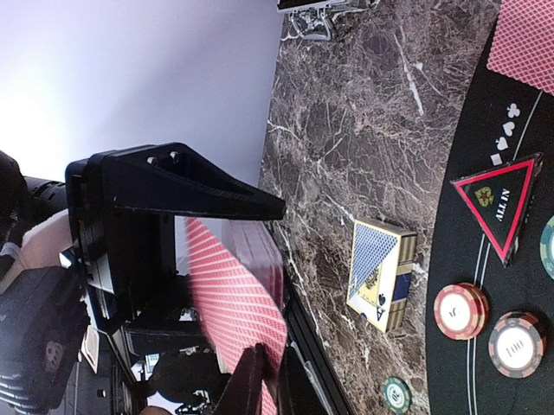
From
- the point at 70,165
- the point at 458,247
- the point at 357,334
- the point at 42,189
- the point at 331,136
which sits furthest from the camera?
the point at 331,136

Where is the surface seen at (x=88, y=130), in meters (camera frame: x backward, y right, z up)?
(-0.516, -0.368, 0.157)

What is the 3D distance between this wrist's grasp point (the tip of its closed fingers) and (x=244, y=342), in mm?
12

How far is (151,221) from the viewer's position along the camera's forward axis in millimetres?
162

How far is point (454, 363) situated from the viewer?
17.2 cm

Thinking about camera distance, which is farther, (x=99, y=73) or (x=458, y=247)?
(x=99, y=73)

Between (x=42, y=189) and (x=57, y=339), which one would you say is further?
(x=42, y=189)

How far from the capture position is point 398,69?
0.224m

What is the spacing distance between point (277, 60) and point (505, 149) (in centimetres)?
44.4

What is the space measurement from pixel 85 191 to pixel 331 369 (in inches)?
14.47

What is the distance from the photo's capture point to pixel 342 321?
332mm

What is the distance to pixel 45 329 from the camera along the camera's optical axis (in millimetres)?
72

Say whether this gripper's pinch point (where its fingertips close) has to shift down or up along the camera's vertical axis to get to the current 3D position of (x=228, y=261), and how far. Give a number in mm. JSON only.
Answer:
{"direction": "up", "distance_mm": 33}

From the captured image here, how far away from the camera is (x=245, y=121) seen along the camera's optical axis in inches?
23.64

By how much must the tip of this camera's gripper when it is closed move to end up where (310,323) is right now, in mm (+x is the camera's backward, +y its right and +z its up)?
(-323, 61, -120)

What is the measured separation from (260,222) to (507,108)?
0.163m

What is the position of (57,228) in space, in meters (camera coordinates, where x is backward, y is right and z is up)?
(-0.117, -0.101, -0.010)

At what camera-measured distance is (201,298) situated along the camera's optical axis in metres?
0.138

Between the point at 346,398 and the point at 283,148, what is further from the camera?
the point at 283,148

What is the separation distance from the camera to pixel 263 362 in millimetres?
87

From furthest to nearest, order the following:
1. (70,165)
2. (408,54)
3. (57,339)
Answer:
(408,54), (70,165), (57,339)

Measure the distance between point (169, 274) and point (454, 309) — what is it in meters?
0.197

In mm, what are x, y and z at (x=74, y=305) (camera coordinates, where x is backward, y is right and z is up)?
(-93, -75, -38)

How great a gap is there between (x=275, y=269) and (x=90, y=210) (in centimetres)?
8.9

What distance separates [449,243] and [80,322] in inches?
8.91

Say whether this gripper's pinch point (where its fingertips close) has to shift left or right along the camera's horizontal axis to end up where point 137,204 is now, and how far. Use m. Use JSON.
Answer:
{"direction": "left", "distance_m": 0.055}

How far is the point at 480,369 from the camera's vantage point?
0.148 m
